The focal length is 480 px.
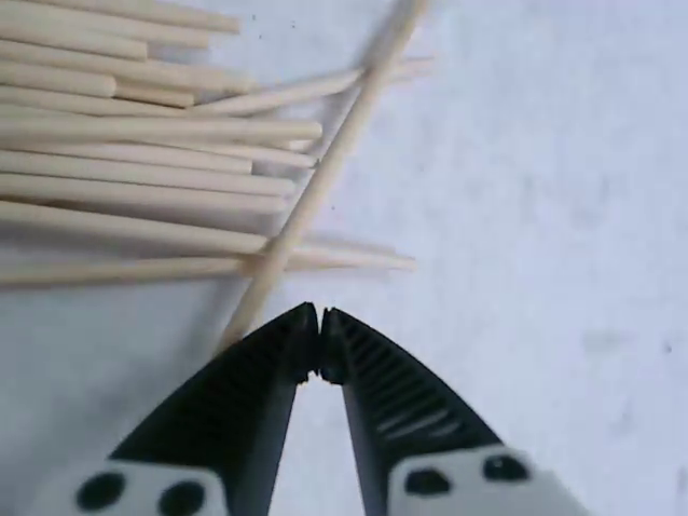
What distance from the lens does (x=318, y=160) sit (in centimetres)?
15.4

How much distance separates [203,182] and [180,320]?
40 millimetres

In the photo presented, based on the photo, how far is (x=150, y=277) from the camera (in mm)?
139

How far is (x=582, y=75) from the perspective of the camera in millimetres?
188

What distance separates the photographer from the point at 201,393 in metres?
0.10

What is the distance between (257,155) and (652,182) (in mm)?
155

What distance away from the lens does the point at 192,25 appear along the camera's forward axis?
5.68 inches

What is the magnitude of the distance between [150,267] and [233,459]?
2.87 inches

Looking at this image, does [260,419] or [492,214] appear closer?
[260,419]

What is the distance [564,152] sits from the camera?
18.0cm

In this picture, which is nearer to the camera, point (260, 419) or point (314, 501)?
point (260, 419)

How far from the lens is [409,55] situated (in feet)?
0.56

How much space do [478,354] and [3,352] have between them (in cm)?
14.0

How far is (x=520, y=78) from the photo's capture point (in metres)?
0.18

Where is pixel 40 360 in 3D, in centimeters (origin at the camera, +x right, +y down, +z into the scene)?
(-8.0, 2.7, 13.1)

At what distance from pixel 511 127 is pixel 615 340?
0.09 meters

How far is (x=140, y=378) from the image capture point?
0.453ft

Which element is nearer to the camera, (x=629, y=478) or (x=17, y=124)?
(x=17, y=124)

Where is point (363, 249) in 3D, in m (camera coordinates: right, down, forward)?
(0.007, -0.003, 0.159)

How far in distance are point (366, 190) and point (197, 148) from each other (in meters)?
0.05

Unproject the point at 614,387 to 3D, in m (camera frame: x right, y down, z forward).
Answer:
(0.102, 0.049, 0.182)
